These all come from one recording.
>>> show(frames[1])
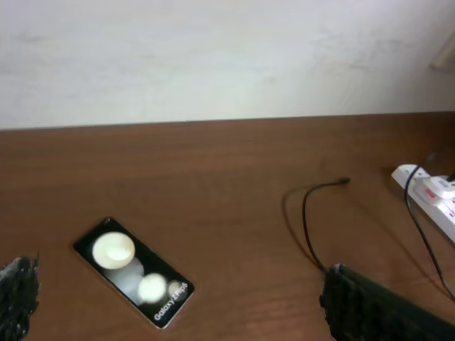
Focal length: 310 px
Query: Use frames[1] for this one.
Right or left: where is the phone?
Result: left
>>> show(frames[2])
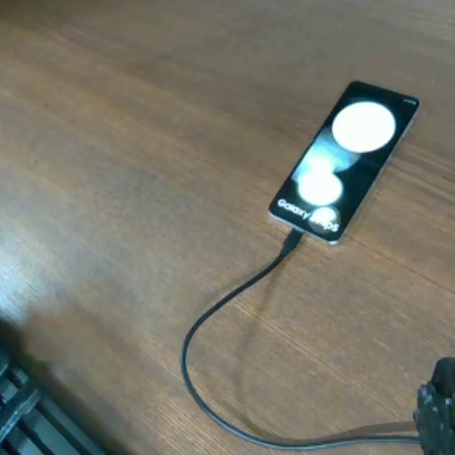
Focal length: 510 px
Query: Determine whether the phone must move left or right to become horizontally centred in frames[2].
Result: left
